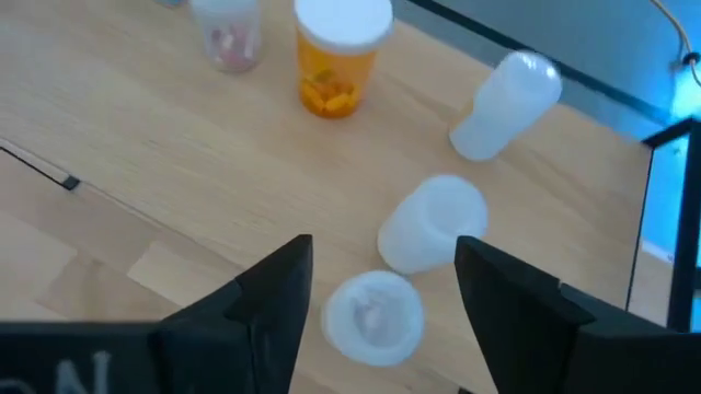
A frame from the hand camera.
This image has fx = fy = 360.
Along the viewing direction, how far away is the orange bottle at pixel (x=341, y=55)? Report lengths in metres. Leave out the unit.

0.162

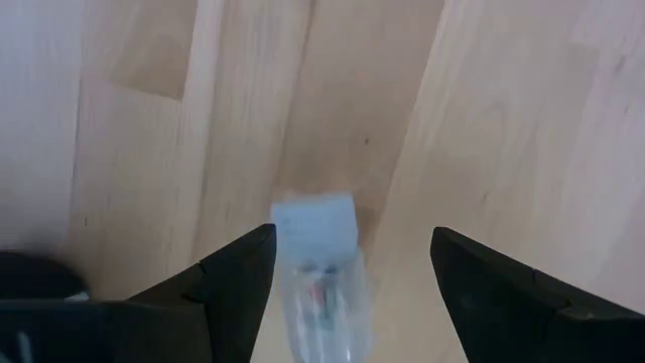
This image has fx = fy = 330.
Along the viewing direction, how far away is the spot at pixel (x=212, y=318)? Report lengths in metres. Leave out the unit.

0.062

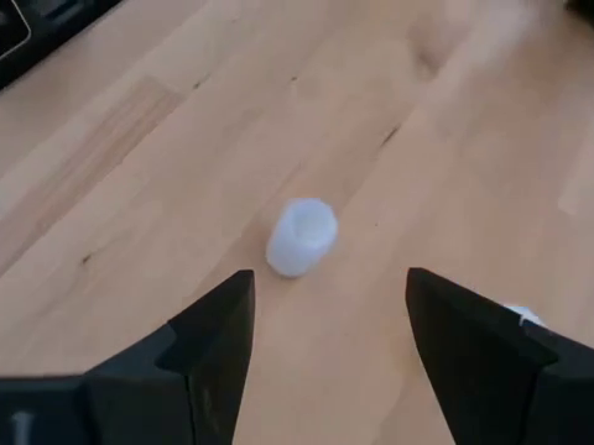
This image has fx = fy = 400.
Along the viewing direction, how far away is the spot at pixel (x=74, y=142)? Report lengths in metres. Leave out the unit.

0.267

